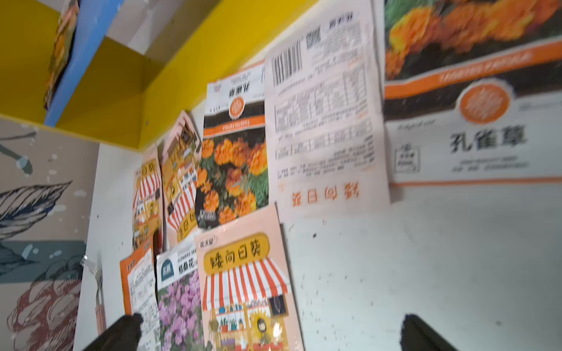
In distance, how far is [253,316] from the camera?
0.776 feet

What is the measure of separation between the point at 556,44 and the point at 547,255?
0.10 metres

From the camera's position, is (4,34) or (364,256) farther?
(4,34)

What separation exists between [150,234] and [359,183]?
31.7cm

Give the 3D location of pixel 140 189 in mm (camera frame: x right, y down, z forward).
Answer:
(-230, 21, 423)

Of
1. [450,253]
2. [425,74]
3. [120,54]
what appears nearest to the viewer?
[450,253]

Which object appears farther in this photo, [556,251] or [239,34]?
[239,34]

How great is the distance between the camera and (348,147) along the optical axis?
0.687 ft

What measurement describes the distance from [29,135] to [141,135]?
0.39 meters

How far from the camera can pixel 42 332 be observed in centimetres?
55.5

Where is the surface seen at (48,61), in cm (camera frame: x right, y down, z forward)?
(-35.8, -16.2, 38.8)

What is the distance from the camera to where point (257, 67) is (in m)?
0.30

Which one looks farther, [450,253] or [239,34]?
[239,34]

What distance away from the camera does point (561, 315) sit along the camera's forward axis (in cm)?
12.8

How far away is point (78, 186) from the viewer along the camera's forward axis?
26.25 inches

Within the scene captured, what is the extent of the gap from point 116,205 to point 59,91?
253 mm

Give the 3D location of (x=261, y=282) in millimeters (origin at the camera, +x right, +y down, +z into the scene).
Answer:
(-17, 89, 237)

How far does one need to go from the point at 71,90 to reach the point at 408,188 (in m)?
0.38

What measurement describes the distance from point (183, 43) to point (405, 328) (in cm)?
45.3

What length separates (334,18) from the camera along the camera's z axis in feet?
0.77

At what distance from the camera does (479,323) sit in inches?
5.72

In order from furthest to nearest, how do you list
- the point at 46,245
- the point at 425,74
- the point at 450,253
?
the point at 46,245 → the point at 425,74 → the point at 450,253

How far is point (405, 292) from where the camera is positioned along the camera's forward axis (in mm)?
169
